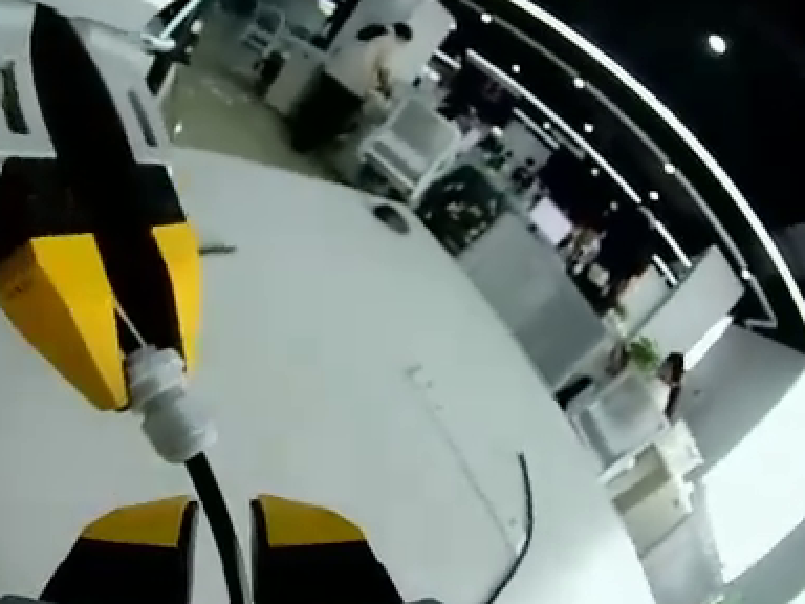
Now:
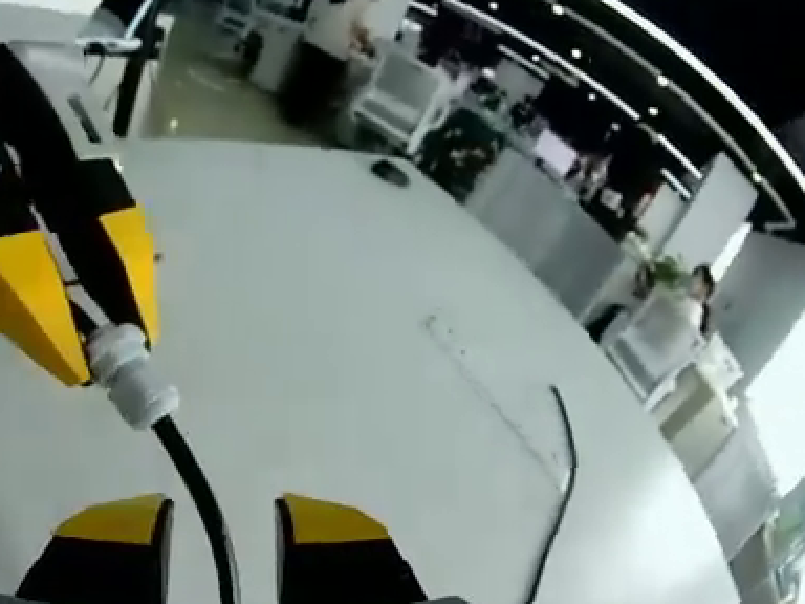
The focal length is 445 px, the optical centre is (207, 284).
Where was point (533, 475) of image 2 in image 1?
[490, 535]
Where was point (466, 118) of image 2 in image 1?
[470, 174]
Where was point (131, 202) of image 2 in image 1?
[182, 217]
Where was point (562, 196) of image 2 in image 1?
[552, 265]
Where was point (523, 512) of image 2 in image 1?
[476, 571]
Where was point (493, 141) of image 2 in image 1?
[492, 200]
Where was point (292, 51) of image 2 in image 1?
[310, 78]
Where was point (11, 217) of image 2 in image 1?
[57, 214]
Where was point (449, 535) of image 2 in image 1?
[405, 585]
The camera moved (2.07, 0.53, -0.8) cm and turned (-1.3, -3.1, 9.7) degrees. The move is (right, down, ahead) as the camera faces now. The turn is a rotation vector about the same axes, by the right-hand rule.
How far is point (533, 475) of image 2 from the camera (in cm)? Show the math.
Match in image 1: (490, 535)
Lens distortion: too large to triangulate
Depth ≈ 38.2 cm
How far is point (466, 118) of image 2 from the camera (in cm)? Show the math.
Match in image 1: (470, 174)
Lens distortion: too large to triangulate
Depth ≈ 229.0 cm
